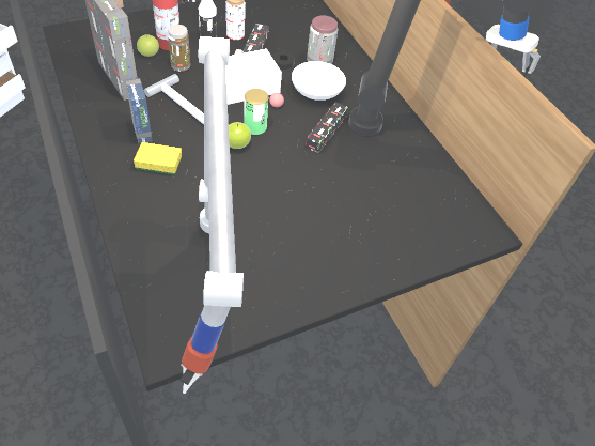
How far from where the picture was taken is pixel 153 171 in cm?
152.9

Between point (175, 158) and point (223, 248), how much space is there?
2.166 ft

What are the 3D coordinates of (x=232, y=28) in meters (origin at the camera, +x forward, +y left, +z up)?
(1.869, 0.215, 0.639)

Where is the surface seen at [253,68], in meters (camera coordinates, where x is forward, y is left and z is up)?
(1.699, 0.131, 0.458)

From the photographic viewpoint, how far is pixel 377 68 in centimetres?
151.4

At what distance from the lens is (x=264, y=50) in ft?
5.77

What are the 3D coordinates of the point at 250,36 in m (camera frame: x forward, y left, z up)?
(1.870, 0.155, 0.610)

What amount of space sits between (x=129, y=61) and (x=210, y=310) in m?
0.96

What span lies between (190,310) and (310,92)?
0.81 m

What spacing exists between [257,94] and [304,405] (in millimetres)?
1167

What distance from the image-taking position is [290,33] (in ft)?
6.43

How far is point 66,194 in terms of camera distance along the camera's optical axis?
1189mm

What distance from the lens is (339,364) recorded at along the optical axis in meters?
2.25

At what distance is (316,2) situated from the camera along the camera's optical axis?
209.2 cm

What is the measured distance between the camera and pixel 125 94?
167.4cm

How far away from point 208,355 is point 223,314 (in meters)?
0.10

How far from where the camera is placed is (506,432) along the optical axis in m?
2.14
